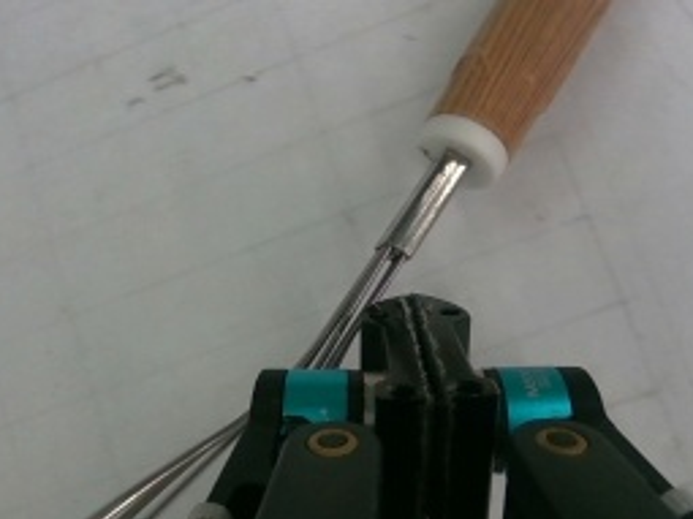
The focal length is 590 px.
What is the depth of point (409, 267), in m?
0.127
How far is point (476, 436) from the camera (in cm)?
7.3
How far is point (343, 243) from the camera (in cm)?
12.9
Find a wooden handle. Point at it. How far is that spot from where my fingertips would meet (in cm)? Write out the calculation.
Where the fingertips would meet: pixel (395, 359), depth ≈ 11.2 cm
Wooden handle: pixel (514, 66), depth ≈ 11.3 cm
Forward = object depth - fingertip depth = 11.3 - 11.2 = 0.1 cm
Right of the fingertips ≈ 2.3 cm
Down from the fingertips ≈ -5.6 cm
Distance = sqrt(forward^2 + right^2 + down^2) = sqrt(0.1^2 + 2.3^2 + (-5.6)^2) = 6.1 cm
